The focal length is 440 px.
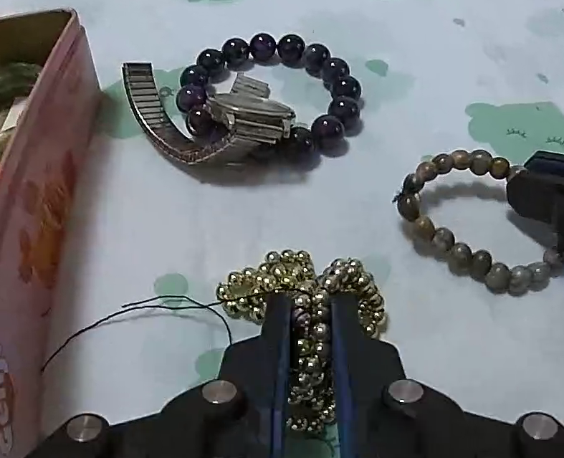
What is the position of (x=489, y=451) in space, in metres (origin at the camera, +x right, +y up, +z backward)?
(0.036, -0.041, -0.066)

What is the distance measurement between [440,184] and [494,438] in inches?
4.56

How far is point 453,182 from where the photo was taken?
16.7 centimetres

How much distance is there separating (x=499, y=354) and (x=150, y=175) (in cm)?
14.3

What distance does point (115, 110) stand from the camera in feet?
0.61

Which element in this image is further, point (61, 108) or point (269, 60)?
point (269, 60)

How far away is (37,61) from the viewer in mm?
180

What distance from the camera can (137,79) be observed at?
0.584ft

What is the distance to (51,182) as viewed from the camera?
0.459 ft

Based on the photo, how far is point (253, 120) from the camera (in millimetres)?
153

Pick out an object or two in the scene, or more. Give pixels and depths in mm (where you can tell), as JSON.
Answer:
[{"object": "counter", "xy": [445, 20], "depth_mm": 229}, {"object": "tin", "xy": [30, 212], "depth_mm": 124}, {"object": "gold bead bracelet", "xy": [301, 294]}]

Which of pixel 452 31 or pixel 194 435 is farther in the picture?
pixel 452 31

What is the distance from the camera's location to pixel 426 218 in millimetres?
150

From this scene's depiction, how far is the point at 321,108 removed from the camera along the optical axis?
0.622 feet

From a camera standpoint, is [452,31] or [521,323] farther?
[452,31]

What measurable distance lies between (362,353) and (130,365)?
0.242 ft

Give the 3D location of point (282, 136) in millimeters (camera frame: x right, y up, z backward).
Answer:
(0, 33, -156)

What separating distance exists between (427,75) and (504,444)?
0.18 metres
